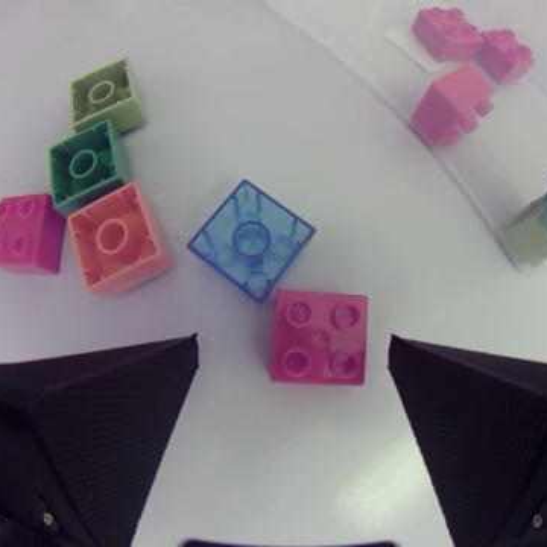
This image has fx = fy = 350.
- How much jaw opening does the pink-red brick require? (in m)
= 0.031
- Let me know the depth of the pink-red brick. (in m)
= 0.111
